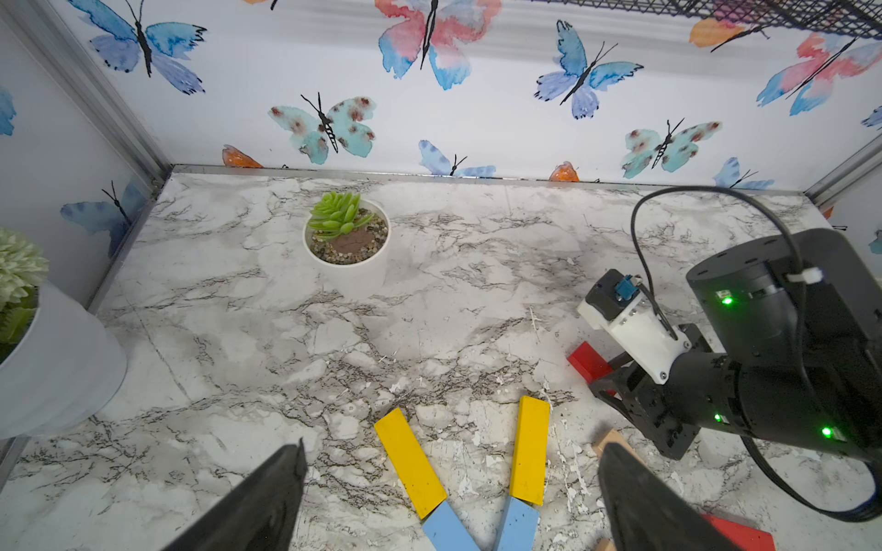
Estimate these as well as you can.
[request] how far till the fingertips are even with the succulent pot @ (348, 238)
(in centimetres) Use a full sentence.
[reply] Only counting the approach direction, the succulent pot @ (348, 238) is forward of the fingertip plane by 25.0 cm.
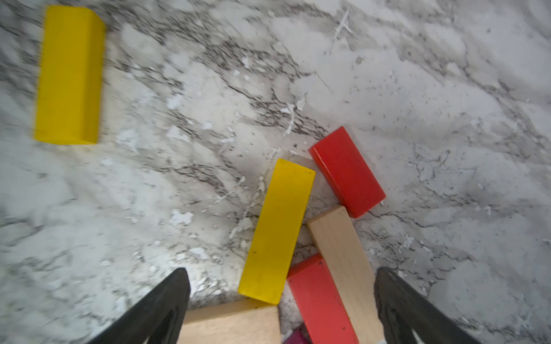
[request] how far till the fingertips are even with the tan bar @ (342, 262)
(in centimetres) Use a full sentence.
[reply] Only counting the approach direction, the tan bar @ (342, 262) is forward of the fingertip plane by 3.4 cm.
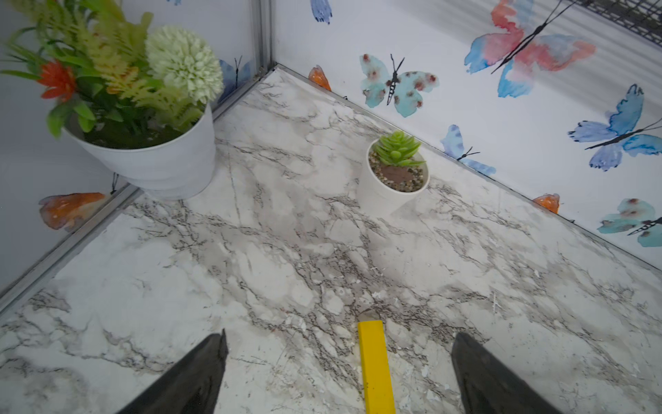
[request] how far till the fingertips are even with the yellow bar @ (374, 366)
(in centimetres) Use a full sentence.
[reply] Only counting the approach direction, the yellow bar @ (374, 366) is forward of the fingertip plane by 10.0 cm.
